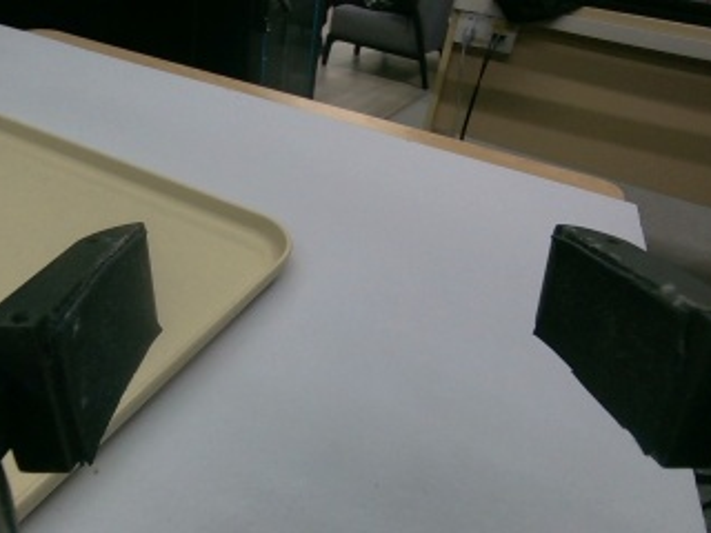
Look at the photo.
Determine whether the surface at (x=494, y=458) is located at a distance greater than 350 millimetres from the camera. no
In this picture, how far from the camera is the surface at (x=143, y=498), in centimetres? 15.1 centimetres
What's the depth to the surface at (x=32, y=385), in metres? 0.063 metres
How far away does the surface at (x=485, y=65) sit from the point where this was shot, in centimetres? 146.4 centimetres
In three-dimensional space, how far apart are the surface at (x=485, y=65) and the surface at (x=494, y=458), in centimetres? 148.2 centimetres
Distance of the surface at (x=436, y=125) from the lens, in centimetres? 161.6 centimetres
